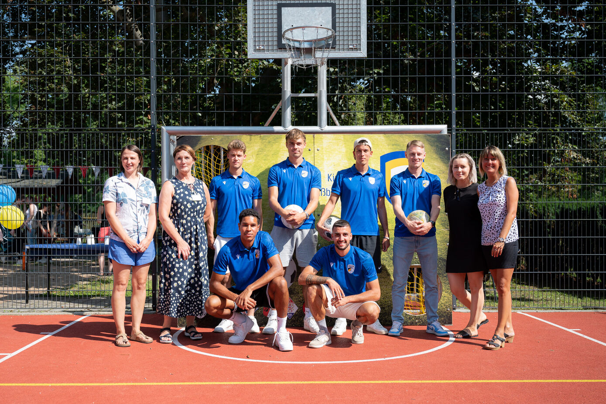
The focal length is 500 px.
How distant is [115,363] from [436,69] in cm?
813

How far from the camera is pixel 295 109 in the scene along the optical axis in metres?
9.55

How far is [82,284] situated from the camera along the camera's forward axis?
31.7 feet

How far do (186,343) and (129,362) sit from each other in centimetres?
82

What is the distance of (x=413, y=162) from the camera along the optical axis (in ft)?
18.5

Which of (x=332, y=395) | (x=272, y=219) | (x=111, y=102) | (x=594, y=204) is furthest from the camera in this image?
(x=111, y=102)

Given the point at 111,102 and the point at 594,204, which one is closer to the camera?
the point at 594,204

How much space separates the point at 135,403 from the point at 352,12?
5.29 meters

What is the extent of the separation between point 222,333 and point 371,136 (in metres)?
3.01

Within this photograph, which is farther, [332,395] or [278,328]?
[278,328]

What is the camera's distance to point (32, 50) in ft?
31.6

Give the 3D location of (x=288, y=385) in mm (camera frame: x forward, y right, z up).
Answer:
(3955, -118, -1451)

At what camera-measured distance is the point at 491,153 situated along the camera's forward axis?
5.12 m

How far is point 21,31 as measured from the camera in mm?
8719

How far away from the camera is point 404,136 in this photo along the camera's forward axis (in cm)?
634

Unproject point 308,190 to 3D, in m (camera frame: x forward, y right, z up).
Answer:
(5.79, 0.06, 0.14)

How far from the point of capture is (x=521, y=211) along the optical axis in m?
7.66

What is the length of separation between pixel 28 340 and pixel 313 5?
5.26 metres

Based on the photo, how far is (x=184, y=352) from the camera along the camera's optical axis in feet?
16.1

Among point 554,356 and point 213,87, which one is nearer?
point 554,356

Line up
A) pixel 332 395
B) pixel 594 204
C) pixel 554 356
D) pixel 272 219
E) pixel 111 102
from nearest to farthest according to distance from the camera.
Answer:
1. pixel 332 395
2. pixel 554 356
3. pixel 272 219
4. pixel 594 204
5. pixel 111 102

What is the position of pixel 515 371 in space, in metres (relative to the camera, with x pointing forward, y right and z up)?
(4.32, 1.84, -1.47)

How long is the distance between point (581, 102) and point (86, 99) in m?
9.22
